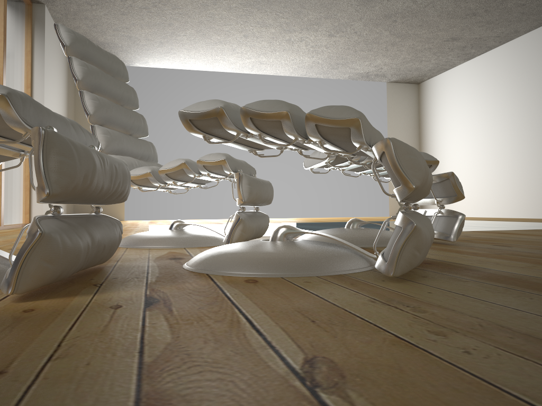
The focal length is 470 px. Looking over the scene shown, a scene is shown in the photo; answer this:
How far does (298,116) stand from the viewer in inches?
43.6

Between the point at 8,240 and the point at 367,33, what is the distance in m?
5.06

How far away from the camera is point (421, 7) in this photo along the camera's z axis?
5379 mm

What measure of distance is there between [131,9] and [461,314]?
5509mm

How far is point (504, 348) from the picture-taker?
509 mm

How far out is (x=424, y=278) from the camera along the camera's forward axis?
1023 mm

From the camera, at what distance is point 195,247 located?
1933mm

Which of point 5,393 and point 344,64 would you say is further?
point 344,64

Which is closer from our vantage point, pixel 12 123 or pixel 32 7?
pixel 12 123

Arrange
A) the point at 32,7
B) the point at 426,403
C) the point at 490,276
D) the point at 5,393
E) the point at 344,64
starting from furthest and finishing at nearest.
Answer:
the point at 344,64
the point at 32,7
the point at 490,276
the point at 5,393
the point at 426,403

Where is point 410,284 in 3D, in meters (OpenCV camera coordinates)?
(0.28, 0.19, 0.94)

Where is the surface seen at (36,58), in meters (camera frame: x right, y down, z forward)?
(-2.57, -1.43, 5.14)

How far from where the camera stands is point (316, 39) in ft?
20.9

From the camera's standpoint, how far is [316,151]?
2194 mm

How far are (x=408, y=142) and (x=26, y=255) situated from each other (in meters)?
8.41

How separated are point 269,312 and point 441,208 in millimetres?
1524

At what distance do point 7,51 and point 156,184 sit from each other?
3274mm

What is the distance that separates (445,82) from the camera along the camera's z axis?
26.0 feet

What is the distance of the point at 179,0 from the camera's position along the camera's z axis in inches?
202

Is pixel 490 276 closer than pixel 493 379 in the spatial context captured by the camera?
No

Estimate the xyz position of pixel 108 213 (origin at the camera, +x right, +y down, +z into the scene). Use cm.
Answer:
(-252, 39, 725)

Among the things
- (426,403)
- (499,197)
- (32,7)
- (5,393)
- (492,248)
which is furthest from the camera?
(499,197)

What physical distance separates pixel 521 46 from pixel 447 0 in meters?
1.80
